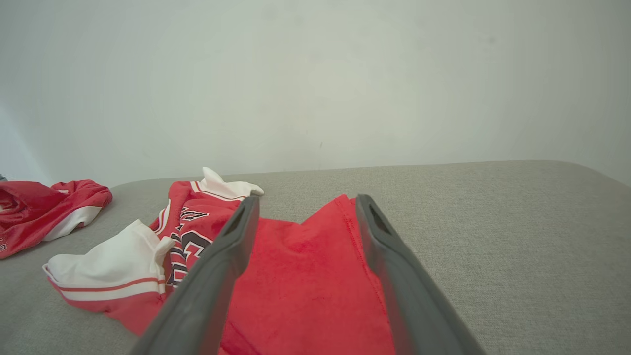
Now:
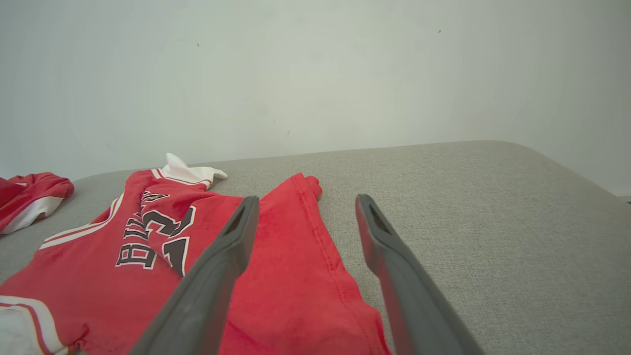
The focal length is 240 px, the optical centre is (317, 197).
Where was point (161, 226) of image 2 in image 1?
[200, 248]
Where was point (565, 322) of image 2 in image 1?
out of view
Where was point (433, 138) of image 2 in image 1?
[479, 155]
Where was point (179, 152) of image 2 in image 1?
[212, 162]
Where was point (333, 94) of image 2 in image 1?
[372, 107]
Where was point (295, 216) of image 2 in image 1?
[342, 246]
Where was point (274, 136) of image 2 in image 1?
[307, 149]
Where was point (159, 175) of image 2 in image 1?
[197, 189]
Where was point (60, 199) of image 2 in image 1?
[99, 208]
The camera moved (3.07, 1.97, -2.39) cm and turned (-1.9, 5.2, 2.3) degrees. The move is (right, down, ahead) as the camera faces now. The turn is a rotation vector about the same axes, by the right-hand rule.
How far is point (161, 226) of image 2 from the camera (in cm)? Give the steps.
In image 1: (200, 248)
Lens distortion: small
With the camera's turn undone = (200, 248) rotated by (1.9, -5.2, -2.3) degrees = (175, 247)
Disparity in y = 247 - 226 = 21 px
Pixels from centre = 247 - 197 = 50 px
Depth = (focal length * move down - pixels from centre * move ahead) / disparity = (240 * 1.97 - 50 * (-2.39)) / 21 = (472.8 - (-119.5)) / 21 = 592.3 / 21 = 28.2 cm
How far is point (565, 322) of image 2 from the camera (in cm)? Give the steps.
In image 1: out of view, so can't triangulate
Depth by eye ~ 16.6 cm
